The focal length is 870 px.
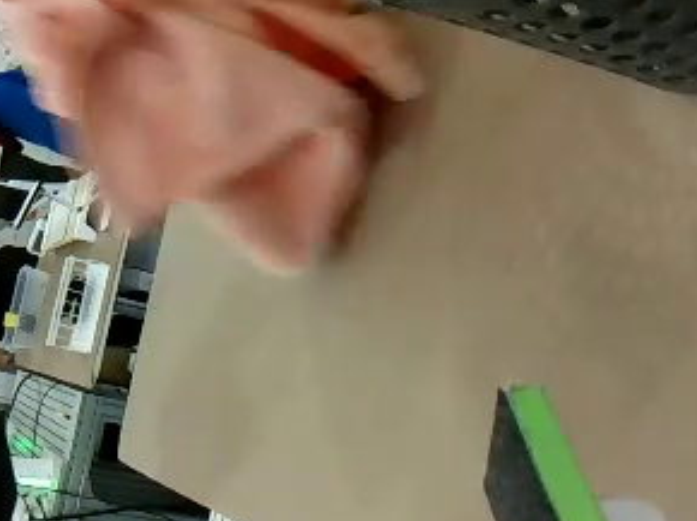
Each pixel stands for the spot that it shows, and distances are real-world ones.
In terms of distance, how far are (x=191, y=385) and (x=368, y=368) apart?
390 millimetres

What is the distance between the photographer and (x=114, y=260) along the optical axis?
213.8cm

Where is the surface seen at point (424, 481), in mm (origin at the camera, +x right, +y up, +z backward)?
(57, -160, -619)

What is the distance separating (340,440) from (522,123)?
30.0cm

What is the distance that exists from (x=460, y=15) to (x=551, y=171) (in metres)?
0.23

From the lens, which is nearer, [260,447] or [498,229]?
[498,229]

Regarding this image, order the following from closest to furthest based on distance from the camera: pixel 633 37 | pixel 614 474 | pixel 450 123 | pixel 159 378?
pixel 633 37, pixel 614 474, pixel 450 123, pixel 159 378

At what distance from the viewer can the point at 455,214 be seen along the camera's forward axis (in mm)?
668

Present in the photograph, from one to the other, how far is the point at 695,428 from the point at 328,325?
41.4 centimetres

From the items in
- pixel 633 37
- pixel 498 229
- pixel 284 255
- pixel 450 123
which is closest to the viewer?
pixel 633 37

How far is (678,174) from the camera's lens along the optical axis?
0.48 metres

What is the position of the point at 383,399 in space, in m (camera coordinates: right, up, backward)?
(0.029, -0.110, -0.687)

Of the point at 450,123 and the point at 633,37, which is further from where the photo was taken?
the point at 450,123

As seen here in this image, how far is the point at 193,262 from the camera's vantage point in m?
1.14

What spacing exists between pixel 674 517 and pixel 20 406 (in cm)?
251.4

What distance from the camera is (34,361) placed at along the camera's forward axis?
2.40 metres

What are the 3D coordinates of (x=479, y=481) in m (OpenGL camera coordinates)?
(0.090, -0.148, -0.569)

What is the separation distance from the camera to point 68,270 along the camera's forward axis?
7.741 ft

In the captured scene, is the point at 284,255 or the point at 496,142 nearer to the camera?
the point at 496,142

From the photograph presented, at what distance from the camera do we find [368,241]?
768 millimetres

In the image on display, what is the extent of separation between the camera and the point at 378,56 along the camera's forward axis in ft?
2.51

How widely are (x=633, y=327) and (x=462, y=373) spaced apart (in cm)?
15.6

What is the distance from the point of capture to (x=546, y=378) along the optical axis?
54.1 cm
